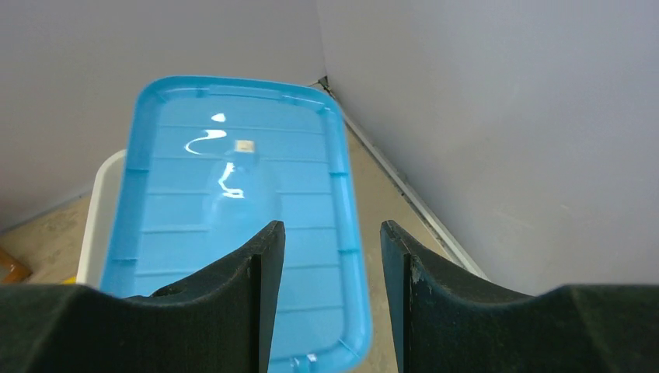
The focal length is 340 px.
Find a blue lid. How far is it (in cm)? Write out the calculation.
Position in the image: (238, 165)
Endpoints: (119, 195), (359, 243)
Apparent size = sqrt((359 - 119)**2 + (243 - 195)**2) = 245 px
True size ~ 24.7 cm
Depth = focal length * true size / apparent size = 340 * 24.7 / 245 = 34.3 cm
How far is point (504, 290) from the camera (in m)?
0.074
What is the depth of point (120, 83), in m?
0.598
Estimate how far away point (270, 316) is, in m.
0.114
